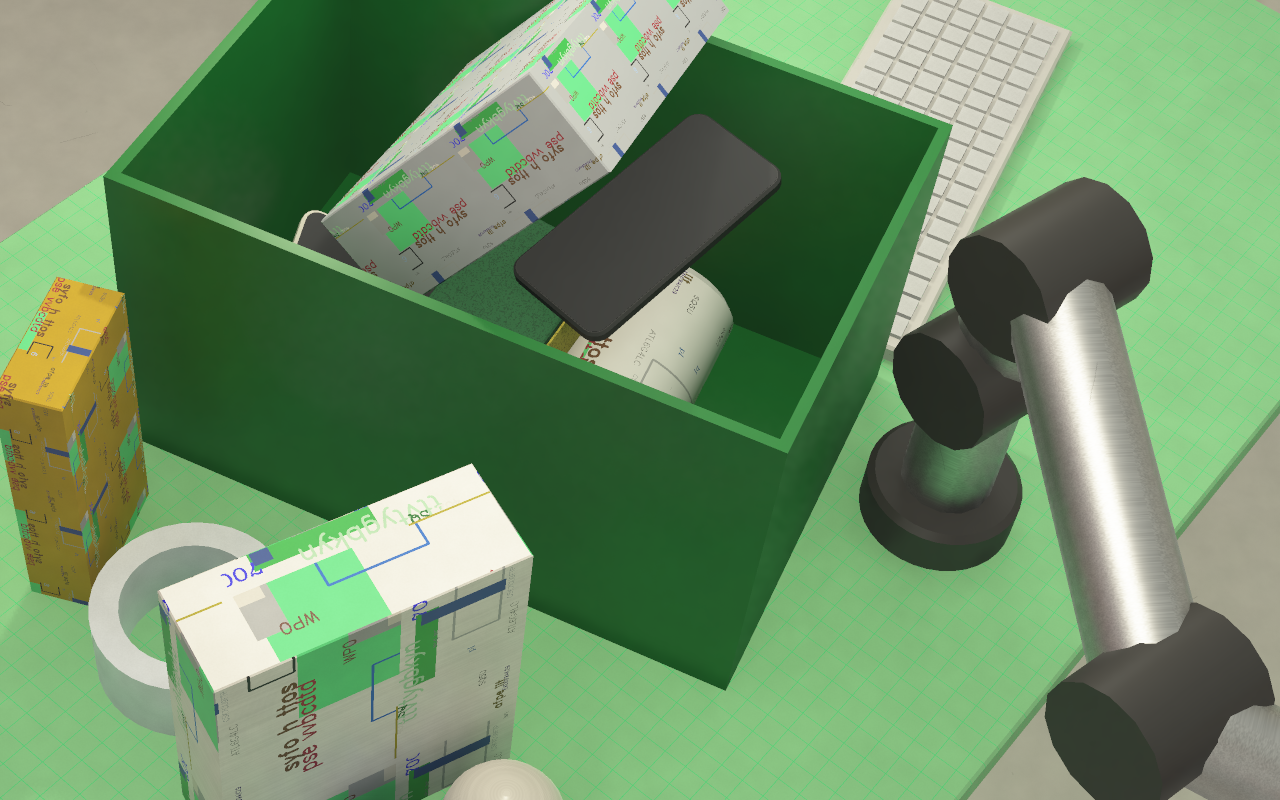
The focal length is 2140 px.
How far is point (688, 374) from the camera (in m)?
1.204
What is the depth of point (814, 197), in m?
1.266
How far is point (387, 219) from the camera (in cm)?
110.6
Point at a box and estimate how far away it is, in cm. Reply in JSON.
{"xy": [73, 438], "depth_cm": 108.6}
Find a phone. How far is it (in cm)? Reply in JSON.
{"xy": [646, 226], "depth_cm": 117.7}
